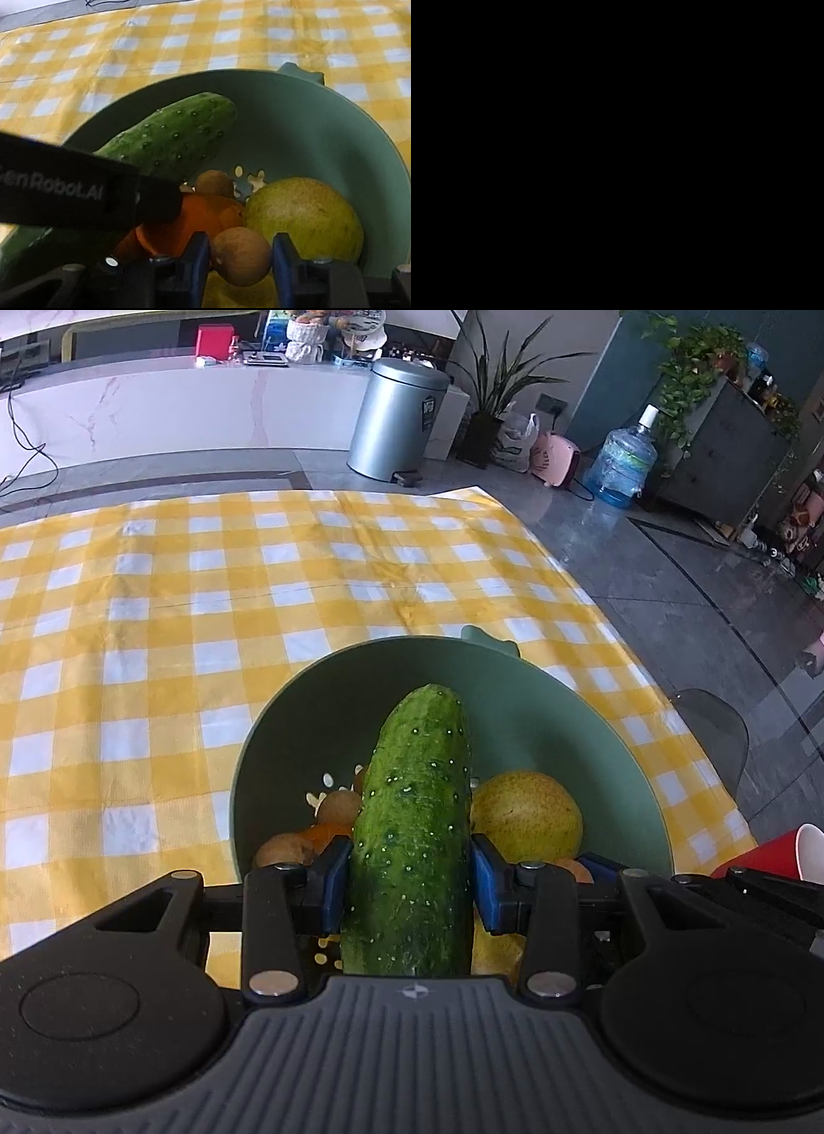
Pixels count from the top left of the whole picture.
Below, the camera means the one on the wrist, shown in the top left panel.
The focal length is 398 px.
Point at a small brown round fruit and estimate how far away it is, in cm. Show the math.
Pixel: (242, 255)
Opposite edges: (239, 227), (242, 287)
Size in the image = √((242 - 239)² + (287 - 227)²) = 60 px
True size ≈ 2.2 cm
Depth = focal length × true size / size in the image = 398 × 2.2 / 60 = 14.6 cm
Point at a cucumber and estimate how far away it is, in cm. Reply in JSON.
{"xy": [174, 136], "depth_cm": 17.8}
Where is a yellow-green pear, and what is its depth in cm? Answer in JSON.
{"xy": [304, 218], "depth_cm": 19.3}
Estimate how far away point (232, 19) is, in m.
0.477
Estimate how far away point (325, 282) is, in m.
0.097
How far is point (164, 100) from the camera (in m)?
0.256
